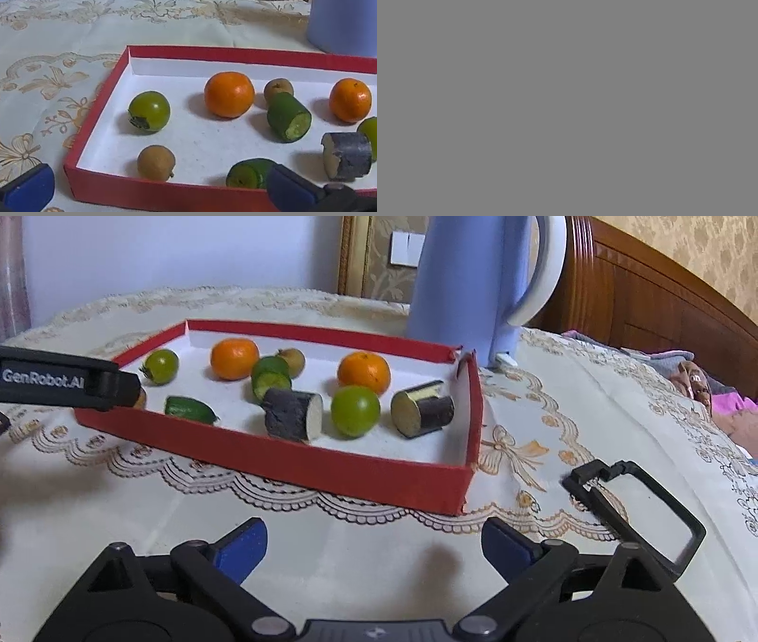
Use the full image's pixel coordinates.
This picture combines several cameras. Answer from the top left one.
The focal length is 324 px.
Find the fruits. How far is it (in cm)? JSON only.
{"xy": [229, 95], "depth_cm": 26.9}
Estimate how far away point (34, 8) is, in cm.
61.1
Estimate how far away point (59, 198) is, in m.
0.212
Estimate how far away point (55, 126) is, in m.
0.281
